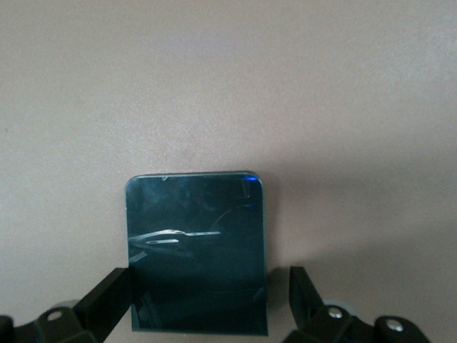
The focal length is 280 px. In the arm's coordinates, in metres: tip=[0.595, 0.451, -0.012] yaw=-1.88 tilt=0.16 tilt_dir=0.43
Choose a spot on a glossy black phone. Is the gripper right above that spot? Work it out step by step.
Glossy black phone: at (196, 236)
Going straight down, the gripper lands at: (212, 273)
Offset right in the image ~ -0.004 m
Offset up in the image ~ 0.027 m
Image right, in the arm's axes = (cos(yaw), sin(yaw)) = (cos(-1.88), sin(-1.88)) = (-0.304, -0.953)
Image up, in the arm's axes = (-sin(yaw), cos(yaw)) = (0.953, -0.304)
Move = offset right * image right + offset up * image up = -0.004 * (-0.304, -0.953) + 0.027 * (0.953, -0.304) = (0.027, -0.004) m
Target = tip + move = (0.595, 0.451) + (0.027, -0.004) = (0.622, 0.447) m
Length of the move = sqrt(0.027**2 + (-0.004)**2) = 0.027 m
Lined up (within 0.02 m)? 0.027 >= 0.02, so no
